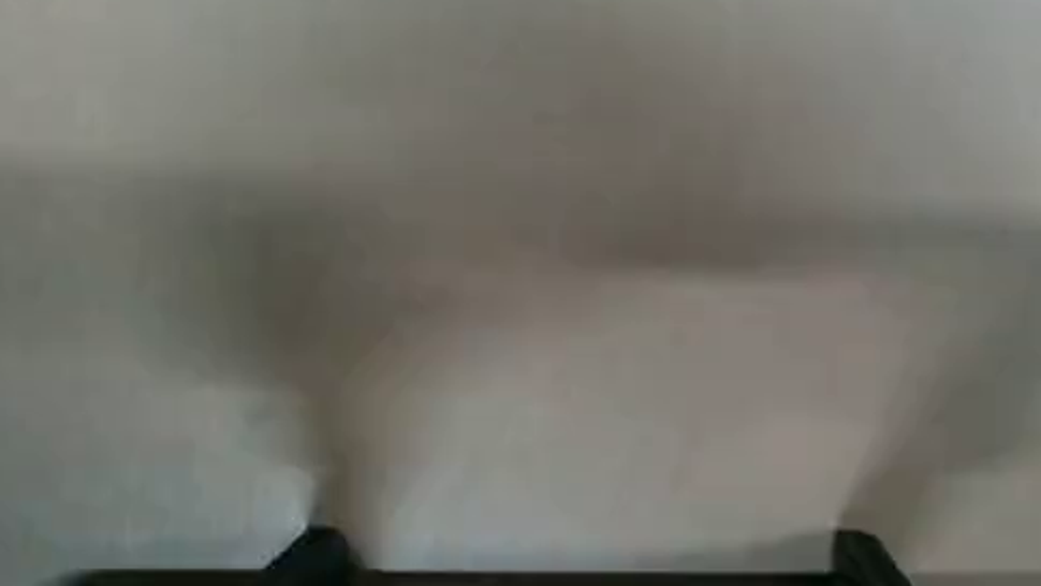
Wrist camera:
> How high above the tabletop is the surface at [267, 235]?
~0.0 cm
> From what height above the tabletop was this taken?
~12.3 cm
